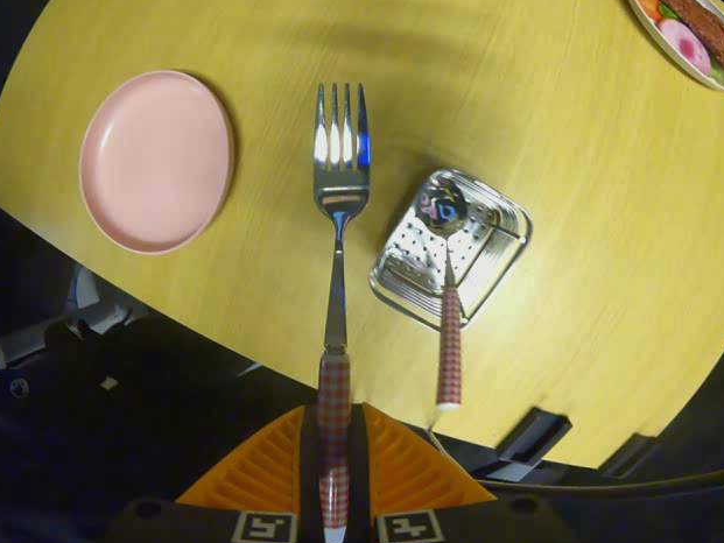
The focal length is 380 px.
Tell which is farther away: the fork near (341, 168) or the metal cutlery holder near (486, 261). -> The metal cutlery holder.
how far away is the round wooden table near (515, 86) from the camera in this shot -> 11 inches.
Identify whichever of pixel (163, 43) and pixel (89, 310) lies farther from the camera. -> Pixel (89, 310).
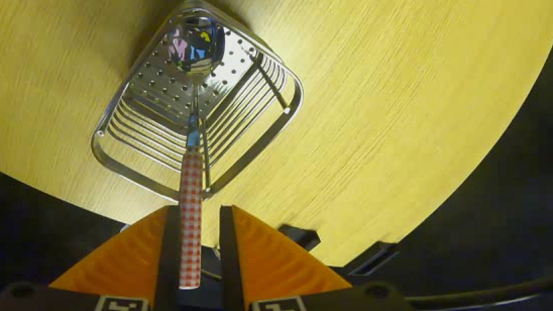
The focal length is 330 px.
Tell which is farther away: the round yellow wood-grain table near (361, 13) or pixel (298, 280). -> The round yellow wood-grain table near (361, 13).
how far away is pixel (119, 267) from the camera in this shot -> 4 inches.
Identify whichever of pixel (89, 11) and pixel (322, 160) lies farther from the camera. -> Pixel (322, 160).
